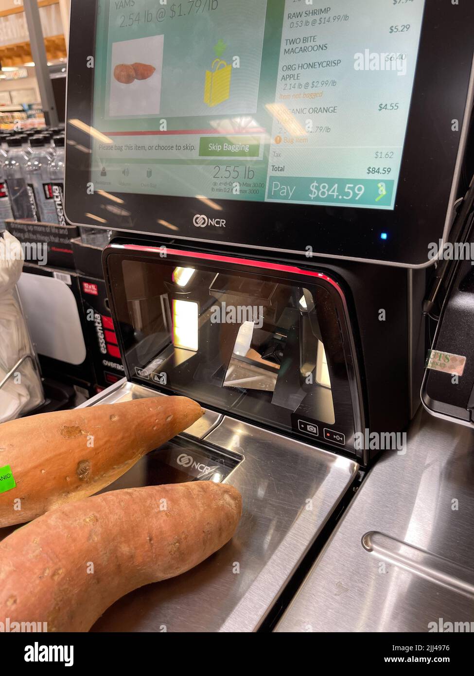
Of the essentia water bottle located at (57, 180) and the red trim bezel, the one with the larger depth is the essentia water bottle.
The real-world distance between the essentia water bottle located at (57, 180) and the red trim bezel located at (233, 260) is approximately 0.824 meters.
